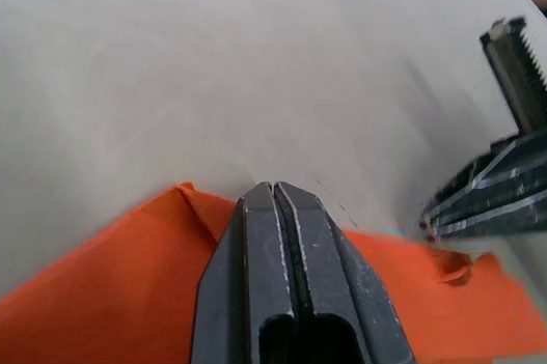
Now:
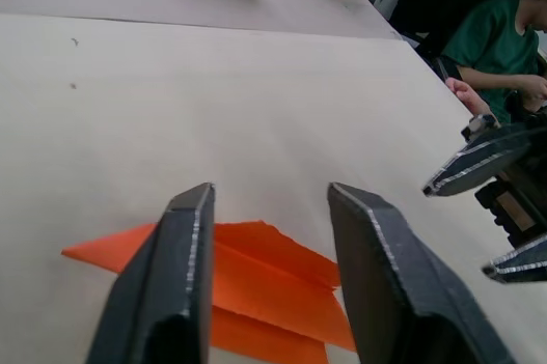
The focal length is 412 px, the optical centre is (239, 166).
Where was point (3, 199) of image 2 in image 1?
out of view
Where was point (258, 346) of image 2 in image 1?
hidden
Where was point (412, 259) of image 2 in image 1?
on the gripper
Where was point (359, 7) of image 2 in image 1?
out of view
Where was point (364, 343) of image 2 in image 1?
on the gripper
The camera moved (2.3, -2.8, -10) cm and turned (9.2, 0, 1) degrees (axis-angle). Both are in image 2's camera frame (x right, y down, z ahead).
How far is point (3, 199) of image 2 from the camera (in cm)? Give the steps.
Same point in image 1: out of view, so can't triangulate
Estimated depth: about 17.6 cm
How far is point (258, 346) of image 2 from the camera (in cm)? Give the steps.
Same point in image 1: hidden, so can't triangulate
Estimated depth: about 19.5 cm
